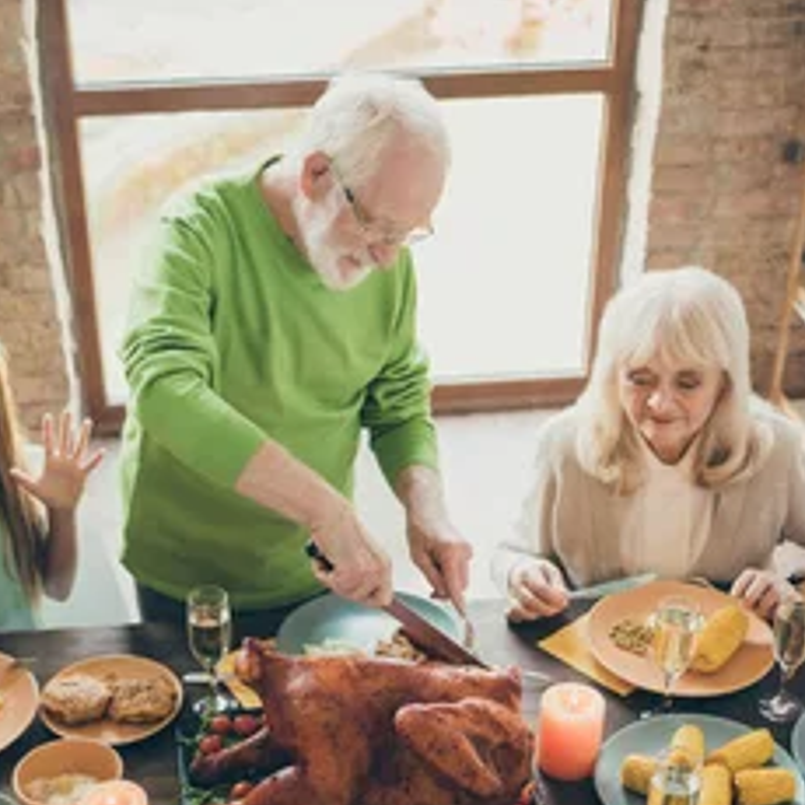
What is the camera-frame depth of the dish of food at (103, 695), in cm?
242.8
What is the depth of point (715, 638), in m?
2.557
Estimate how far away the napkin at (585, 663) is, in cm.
257.4
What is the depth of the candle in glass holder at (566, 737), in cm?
230.9
